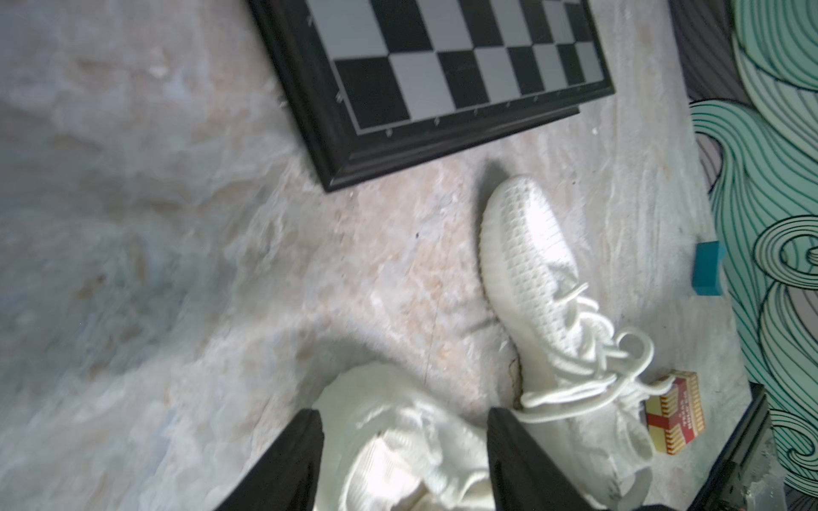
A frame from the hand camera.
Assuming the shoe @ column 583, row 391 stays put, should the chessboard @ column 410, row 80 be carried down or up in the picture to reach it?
down
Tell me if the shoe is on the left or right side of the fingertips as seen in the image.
right
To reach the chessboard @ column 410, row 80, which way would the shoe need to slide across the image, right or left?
left
